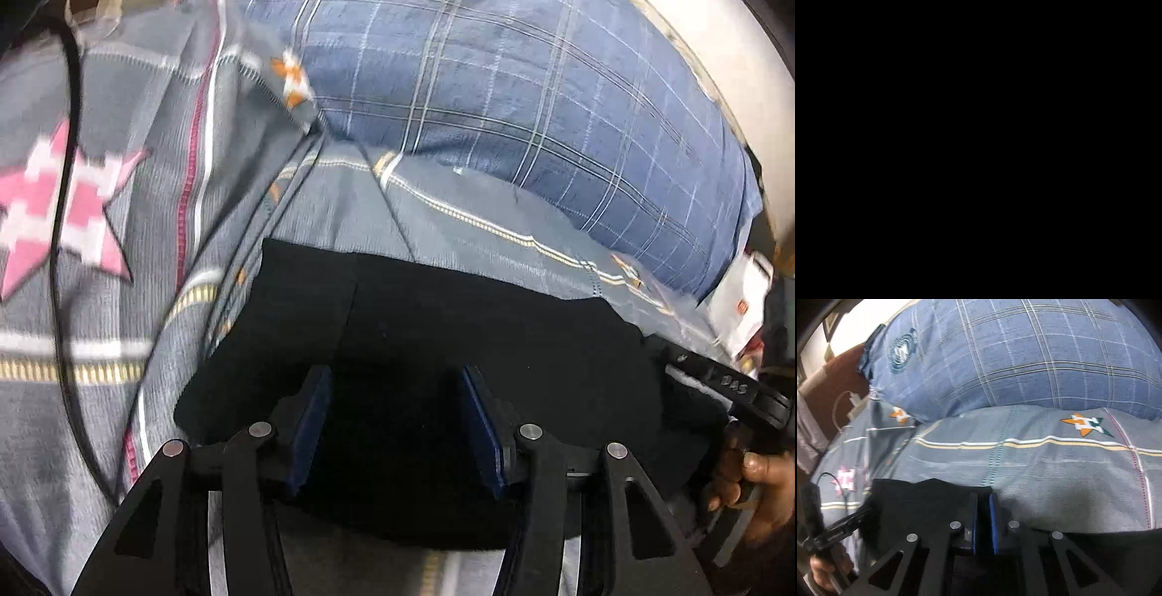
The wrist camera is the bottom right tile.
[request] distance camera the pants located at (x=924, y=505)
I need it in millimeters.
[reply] 162
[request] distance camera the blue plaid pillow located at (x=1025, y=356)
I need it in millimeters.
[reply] 229
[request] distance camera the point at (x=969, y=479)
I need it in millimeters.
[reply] 193
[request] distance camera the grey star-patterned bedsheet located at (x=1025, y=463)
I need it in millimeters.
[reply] 183
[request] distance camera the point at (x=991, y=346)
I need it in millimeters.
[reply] 237
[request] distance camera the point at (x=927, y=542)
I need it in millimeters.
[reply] 66
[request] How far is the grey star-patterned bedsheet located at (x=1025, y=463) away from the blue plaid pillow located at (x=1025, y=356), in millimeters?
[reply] 233
